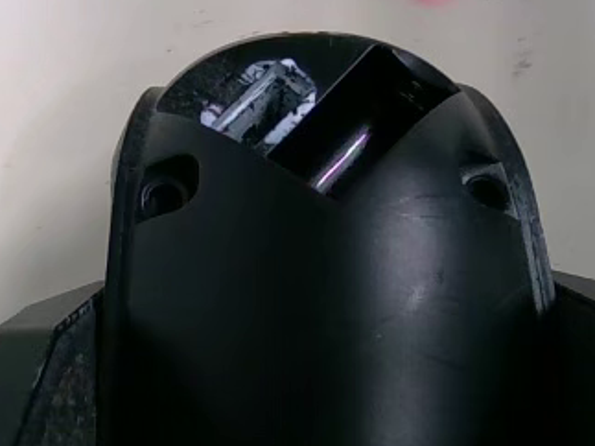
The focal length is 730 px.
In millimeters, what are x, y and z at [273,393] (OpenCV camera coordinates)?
(-3, 19, 79)

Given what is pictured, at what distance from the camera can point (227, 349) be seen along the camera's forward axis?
0.266ft

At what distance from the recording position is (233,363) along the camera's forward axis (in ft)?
0.264

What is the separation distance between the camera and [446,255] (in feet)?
0.287

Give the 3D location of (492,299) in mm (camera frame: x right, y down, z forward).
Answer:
(23, 9, 87)

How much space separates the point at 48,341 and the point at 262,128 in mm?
42

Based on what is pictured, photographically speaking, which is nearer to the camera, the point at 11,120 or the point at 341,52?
the point at 341,52

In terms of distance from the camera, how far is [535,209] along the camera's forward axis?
96 millimetres

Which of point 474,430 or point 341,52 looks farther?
point 341,52

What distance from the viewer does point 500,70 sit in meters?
0.169

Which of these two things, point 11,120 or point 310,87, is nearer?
point 310,87

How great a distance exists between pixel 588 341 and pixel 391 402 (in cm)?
2.3

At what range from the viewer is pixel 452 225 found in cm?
8.9

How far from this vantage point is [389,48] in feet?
0.349

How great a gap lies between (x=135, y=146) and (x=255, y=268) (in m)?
0.024

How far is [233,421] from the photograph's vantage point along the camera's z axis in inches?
3.08

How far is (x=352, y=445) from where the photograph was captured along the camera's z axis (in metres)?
0.078

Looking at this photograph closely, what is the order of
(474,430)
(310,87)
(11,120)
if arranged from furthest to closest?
(11,120)
(310,87)
(474,430)

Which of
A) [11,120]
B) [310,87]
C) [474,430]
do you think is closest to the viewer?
[474,430]

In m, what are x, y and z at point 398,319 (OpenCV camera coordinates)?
(0.011, 0.011, 0.083)

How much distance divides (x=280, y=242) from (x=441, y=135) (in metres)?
0.027
